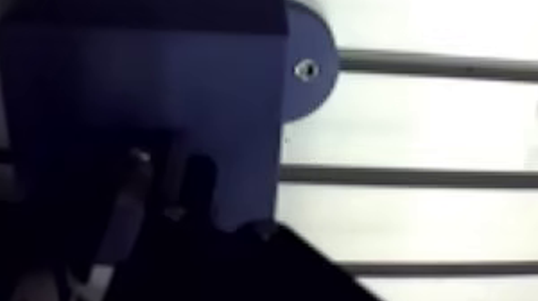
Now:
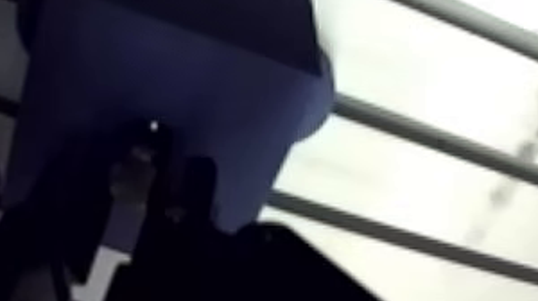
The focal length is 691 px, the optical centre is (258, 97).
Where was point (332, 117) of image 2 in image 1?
[343, 74]
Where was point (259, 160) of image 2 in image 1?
[258, 141]
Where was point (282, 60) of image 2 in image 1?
[250, 23]
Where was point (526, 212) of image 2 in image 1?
out of view
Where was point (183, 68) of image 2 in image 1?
[155, 62]
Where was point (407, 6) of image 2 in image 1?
out of view
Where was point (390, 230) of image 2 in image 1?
[447, 174]
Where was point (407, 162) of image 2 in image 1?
[441, 99]
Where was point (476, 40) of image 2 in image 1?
out of view
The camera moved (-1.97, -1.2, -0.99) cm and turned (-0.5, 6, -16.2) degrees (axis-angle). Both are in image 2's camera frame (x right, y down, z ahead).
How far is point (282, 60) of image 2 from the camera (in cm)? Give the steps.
Same point in image 1: (250, 23)
Lens distortion: small
With the camera's turn undone = (250, 23) rotated by (0.5, -6, 16.2) degrees = (200, 7)
Parallax in x = 200 - 282 = -82 px
Pixels from centre = 200 - 258 = -58 px
Depth = (focal length * move right - pixels from centre * move ahead) / parallax = (691 * (-1.97) - (-58) * (-0.99)) / (-82) = (-1361.27 - 57.42) / (-82) = -1418.69 / (-82) = 17.3 cm
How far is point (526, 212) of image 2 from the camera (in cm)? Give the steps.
Same point in image 1: out of view, so can't triangulate
Estimated depth ~ 28.0 cm
